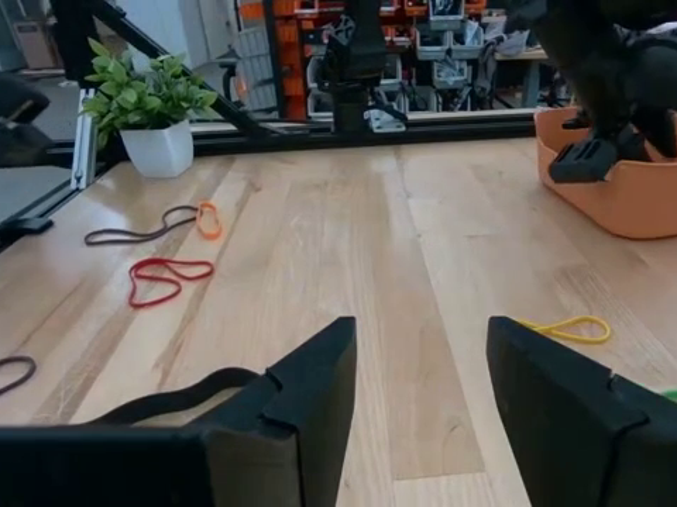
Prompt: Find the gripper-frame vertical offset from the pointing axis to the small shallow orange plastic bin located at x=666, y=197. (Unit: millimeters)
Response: down 34 mm

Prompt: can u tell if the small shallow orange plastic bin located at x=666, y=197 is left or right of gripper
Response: right

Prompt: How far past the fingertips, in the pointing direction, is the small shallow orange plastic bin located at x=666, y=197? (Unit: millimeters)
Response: around 286 mm

